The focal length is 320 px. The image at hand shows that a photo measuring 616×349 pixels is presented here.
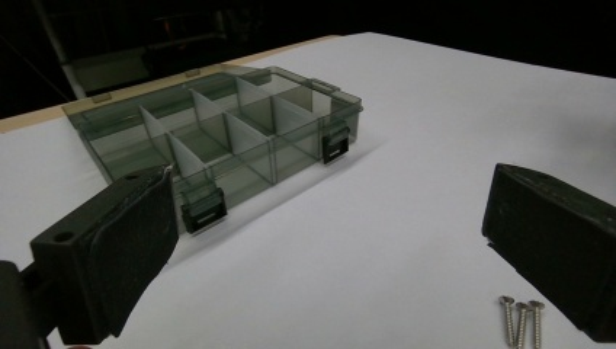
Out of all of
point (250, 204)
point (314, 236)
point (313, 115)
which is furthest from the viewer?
point (313, 115)

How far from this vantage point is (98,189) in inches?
9.69

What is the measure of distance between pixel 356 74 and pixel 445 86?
4.65 inches

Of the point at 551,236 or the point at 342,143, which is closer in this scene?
the point at 551,236

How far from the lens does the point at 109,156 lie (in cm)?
27.4

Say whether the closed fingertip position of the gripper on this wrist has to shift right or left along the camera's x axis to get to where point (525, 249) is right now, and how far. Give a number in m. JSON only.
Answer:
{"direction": "right", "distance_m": 0.045}

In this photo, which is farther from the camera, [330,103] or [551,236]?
[330,103]

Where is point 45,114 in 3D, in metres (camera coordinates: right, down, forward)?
(-0.304, -0.070, 0.363)

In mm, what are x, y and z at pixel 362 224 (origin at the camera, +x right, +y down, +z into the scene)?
(36, 33, 212)

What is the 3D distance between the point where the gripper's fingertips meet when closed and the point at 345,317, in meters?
0.086

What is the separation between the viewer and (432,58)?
0.500 meters

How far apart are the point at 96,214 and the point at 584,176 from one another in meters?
0.323

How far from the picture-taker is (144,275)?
0.073m

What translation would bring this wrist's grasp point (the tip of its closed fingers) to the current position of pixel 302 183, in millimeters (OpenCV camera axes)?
(-14, 5, 136)

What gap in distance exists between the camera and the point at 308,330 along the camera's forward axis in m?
0.155

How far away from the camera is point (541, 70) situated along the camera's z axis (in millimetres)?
453

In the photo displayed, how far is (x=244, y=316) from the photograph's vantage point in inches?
6.35

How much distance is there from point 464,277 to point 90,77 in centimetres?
171.1

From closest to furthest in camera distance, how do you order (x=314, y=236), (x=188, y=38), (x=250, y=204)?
(x=314, y=236) < (x=250, y=204) < (x=188, y=38)

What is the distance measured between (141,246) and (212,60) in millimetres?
1219

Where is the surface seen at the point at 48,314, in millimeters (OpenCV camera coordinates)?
(-45, 24, 54)

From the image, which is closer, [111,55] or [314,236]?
[314,236]

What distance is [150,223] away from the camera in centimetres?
7.6

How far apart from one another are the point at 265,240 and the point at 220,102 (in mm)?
178

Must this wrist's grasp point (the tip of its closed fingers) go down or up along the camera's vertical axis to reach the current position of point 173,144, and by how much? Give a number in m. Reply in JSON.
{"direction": "up", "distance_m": 0.024}

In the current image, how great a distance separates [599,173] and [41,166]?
1.536 ft

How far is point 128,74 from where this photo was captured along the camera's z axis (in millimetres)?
1488
